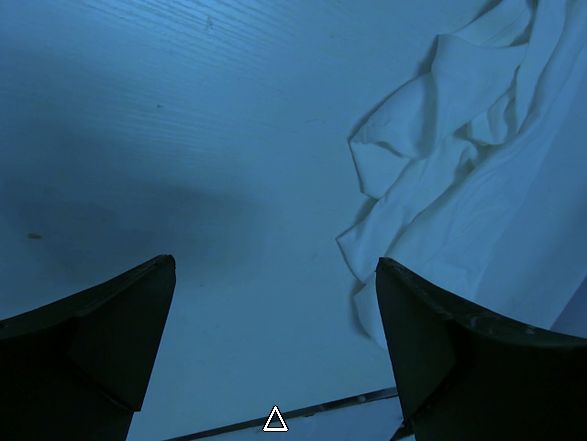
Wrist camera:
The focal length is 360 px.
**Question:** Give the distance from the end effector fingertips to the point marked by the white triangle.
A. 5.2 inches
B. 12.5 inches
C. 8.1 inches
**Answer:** B

